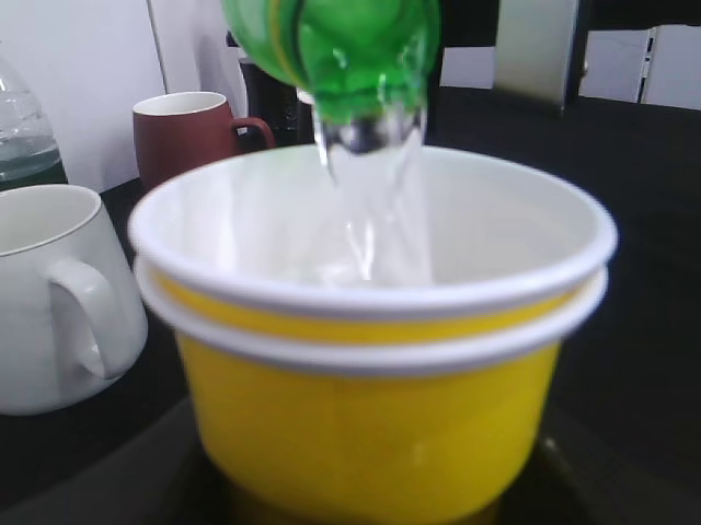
is the spot at pixel (447, 109) more distant from the lens than the spot at pixel (631, 175)
Write 1 for yes and 0 for no.

1

What distance is the spot at pixel (50, 323) from the camera at? Report lengths in millimeters. Roughly is fine.

242

From this vantage point, how far off is the spot at pixel (653, 421)? Report lengths in millimeters. Roughly is fine.

237

Say the depth of the spot at pixel (111, 443). Report lengths in millimeters. Roughly is fine.

237

What's the distance from my viewpoint to the spot at pixel (645, 54)? Report lengths in millimeters. Roughly is fine.

639

distance camera the spot at pixel (129, 319)
Report lengths in millimeters. Roughly is fine.

265

